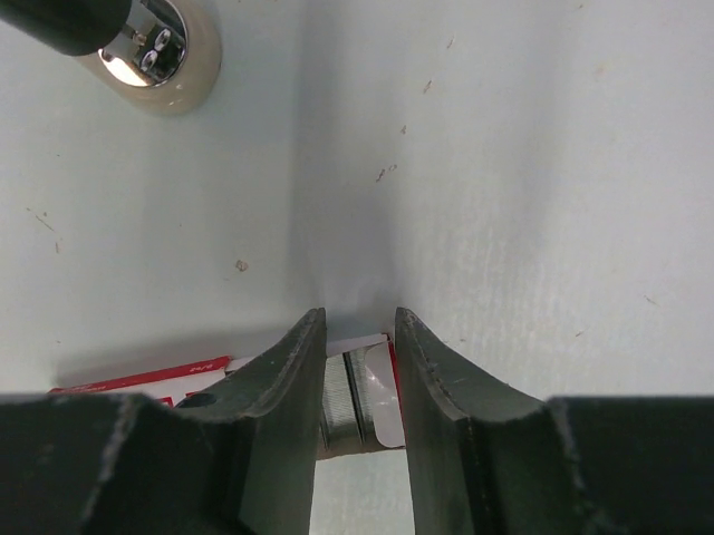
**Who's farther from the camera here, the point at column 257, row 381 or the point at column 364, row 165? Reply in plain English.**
That's the point at column 364, row 165.

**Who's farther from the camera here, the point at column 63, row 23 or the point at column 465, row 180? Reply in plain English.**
That's the point at column 465, row 180.

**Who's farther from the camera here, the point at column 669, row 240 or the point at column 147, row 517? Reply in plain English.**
That's the point at column 669, row 240.

